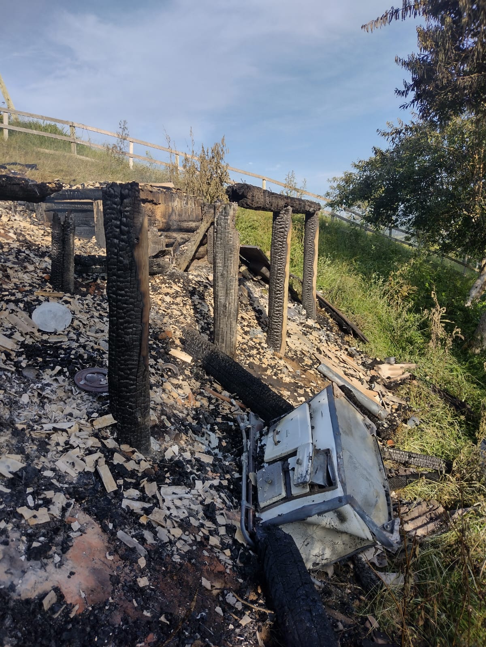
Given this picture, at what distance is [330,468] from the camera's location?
272cm

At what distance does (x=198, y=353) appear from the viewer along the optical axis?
17.9ft

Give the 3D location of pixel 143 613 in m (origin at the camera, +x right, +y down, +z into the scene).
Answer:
(-0.57, 1.66, 2.24)

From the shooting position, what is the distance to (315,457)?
2.83m

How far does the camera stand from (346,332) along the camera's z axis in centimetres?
868

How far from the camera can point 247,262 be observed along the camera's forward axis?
366 inches

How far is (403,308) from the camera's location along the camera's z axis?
30.5 ft

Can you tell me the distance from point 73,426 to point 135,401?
1.81 ft

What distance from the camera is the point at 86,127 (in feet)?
43.8

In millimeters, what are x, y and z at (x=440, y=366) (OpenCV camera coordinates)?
(3694, 805, 7355)

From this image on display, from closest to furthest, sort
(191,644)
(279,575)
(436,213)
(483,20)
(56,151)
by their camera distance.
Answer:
1. (191,644)
2. (279,575)
3. (483,20)
4. (436,213)
5. (56,151)

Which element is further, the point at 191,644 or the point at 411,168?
the point at 411,168

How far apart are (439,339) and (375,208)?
448cm

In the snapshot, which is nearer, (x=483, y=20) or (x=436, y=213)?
(x=483, y=20)

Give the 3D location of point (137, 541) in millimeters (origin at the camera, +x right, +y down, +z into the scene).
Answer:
(-709, 1466, 2635)

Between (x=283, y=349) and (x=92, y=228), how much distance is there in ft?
15.5

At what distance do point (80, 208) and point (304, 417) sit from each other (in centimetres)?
695

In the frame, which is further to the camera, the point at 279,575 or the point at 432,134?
the point at 432,134

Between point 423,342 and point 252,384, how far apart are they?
4.91 m

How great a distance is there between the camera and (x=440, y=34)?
24.5 feet

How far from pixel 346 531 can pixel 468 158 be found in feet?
28.6

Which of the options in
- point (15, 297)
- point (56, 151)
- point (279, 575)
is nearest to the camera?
point (279, 575)

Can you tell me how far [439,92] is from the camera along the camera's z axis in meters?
8.16
